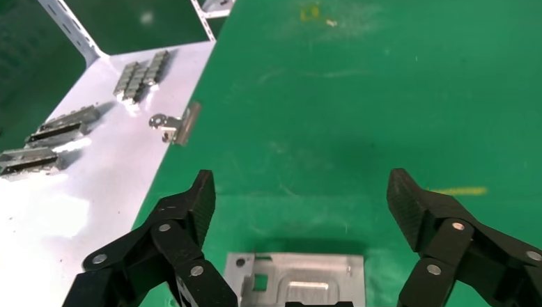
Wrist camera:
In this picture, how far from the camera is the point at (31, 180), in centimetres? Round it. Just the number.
48

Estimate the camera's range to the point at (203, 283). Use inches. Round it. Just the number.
3

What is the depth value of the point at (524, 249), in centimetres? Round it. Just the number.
10

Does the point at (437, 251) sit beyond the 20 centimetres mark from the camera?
No

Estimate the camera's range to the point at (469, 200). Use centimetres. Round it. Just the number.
22

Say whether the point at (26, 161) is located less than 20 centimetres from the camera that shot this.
No

